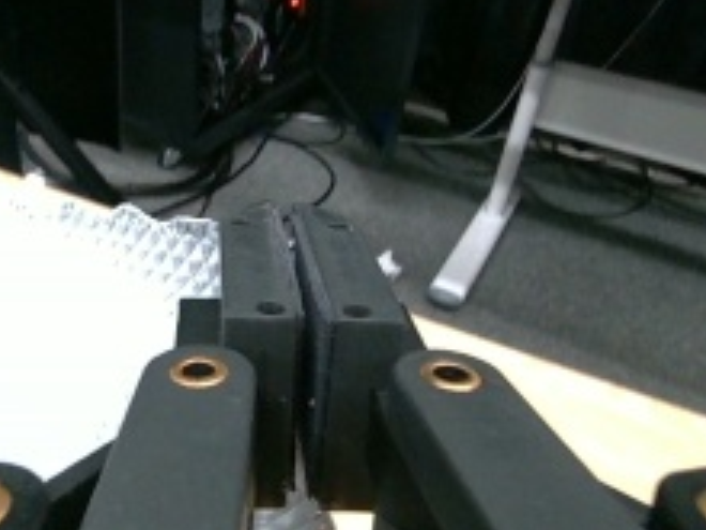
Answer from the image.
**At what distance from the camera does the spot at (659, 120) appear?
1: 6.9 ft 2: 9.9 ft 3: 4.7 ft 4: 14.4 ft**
3

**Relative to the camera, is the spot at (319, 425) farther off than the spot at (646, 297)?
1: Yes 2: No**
2

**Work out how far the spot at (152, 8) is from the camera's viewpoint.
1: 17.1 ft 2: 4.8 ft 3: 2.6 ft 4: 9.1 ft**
2

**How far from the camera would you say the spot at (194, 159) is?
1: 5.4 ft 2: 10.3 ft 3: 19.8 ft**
1

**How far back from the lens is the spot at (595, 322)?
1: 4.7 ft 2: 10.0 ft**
1

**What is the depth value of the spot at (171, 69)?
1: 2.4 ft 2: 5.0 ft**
2

